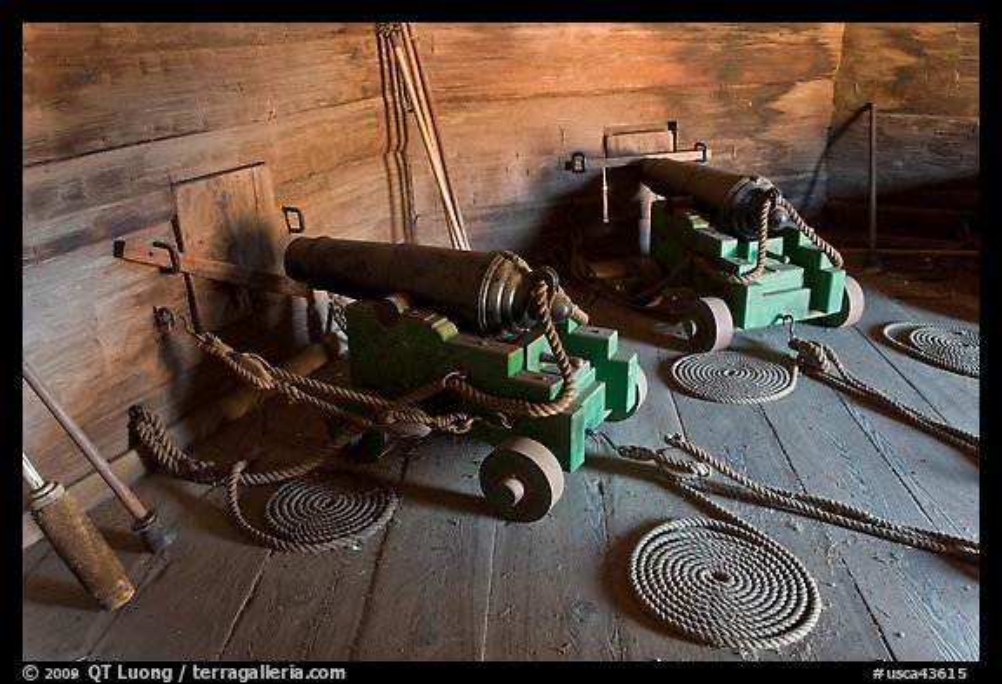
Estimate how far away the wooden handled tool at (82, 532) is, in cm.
178.5
